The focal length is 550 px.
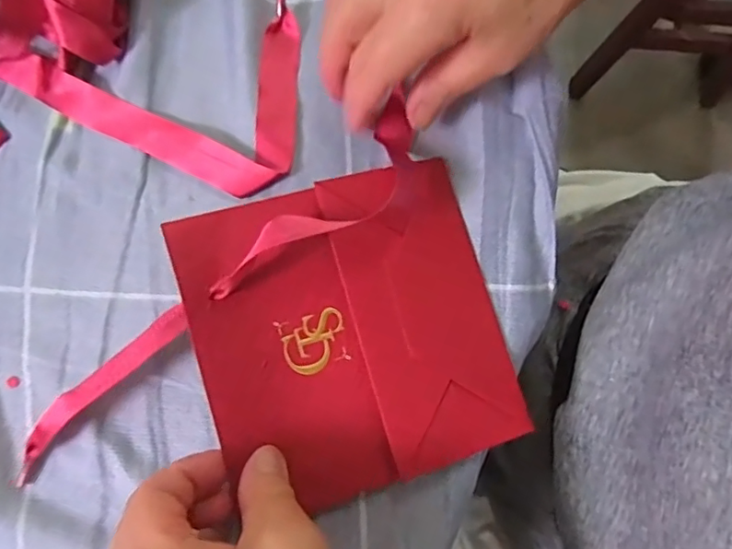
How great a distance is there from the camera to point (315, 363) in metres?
0.254

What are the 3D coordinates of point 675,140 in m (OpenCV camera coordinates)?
(0.701, -0.303, 1.246)

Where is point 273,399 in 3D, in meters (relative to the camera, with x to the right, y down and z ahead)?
(-0.042, 0.056, 0.246)

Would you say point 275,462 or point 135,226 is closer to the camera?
point 275,462

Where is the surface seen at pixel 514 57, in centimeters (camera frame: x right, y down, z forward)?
(6.4, -9.3, 23.6)

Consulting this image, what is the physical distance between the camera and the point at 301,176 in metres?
0.282

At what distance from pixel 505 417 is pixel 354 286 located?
0.093 meters

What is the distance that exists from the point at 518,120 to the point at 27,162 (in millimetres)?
253

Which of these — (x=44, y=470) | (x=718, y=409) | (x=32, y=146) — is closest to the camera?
(x=718, y=409)

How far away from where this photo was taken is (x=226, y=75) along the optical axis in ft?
0.941

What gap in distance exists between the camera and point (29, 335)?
26.7cm

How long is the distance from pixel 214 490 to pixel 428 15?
211 millimetres

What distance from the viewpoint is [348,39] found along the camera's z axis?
0.243 m

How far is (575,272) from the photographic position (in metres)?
0.364

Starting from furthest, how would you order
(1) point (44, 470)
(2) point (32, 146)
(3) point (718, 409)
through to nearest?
(2) point (32, 146) > (1) point (44, 470) > (3) point (718, 409)

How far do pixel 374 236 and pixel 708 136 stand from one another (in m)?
1.291

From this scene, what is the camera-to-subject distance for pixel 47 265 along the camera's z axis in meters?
0.272

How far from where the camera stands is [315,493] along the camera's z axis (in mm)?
242

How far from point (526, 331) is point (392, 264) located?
0.075 metres

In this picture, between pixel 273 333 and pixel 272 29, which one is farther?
pixel 272 29

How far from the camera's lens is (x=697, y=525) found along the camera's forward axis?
20.3cm

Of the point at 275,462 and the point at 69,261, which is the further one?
the point at 69,261

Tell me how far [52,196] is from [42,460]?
0.127m
